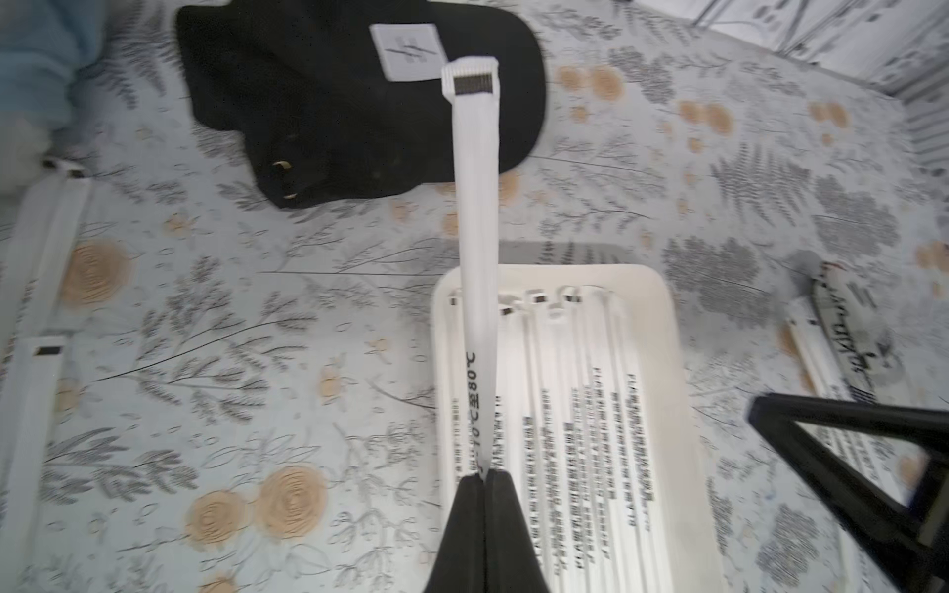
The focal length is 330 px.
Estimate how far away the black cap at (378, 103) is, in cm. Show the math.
True span ≈ 24.4 cm
Endpoints: (192, 103), (545, 103)
Apparent span = 545 - 192 = 353 px
Distance = focal length * true span / apparent span = 330 * 24.4 / 353 = 22.8 cm
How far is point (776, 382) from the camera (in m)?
0.315
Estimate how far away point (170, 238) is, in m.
0.213
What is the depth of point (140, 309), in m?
0.202
